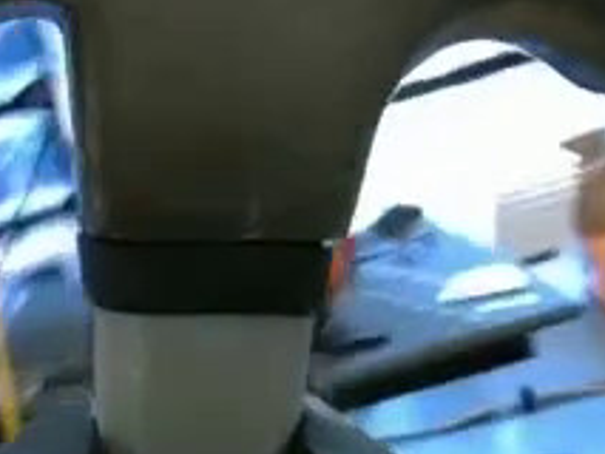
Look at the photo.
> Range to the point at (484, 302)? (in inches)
About 50.2 in.
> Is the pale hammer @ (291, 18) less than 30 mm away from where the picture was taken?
No.
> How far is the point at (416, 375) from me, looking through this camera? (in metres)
About 1.190 m.
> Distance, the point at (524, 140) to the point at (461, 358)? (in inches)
About 73.7 in.
